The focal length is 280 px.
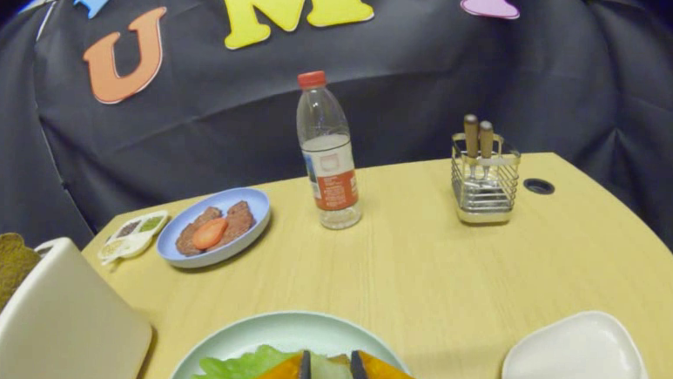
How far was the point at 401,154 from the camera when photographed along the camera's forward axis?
694 mm

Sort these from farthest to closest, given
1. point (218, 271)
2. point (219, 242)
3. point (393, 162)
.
point (393, 162) → point (219, 242) → point (218, 271)

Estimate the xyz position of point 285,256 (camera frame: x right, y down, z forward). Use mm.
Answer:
(-70, 102, 364)

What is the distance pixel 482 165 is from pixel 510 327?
8.00 inches

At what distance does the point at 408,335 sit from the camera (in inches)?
8.36

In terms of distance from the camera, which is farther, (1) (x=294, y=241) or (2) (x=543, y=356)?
(1) (x=294, y=241)

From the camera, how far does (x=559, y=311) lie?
0.179 metres

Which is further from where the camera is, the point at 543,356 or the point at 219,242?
the point at 219,242

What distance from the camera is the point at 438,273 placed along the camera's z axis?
28.1cm

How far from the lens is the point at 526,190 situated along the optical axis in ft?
1.303

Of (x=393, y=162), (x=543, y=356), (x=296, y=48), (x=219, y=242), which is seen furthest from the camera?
(x=393, y=162)

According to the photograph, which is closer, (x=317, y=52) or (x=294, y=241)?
(x=294, y=241)

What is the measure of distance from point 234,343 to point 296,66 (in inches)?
25.07

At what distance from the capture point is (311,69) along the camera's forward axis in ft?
1.991

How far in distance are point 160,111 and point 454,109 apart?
0.756m

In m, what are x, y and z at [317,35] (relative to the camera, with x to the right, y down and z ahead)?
(-0.043, -0.427, 0.568)

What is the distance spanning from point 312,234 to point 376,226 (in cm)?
9.4

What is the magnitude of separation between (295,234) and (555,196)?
0.435 m

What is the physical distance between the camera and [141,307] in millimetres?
294

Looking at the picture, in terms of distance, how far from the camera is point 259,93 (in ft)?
2.069

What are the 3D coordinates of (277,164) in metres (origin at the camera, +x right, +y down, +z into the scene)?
(-0.150, -0.077, 0.709)

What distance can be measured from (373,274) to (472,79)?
0.598 m

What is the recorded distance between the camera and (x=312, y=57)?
594mm
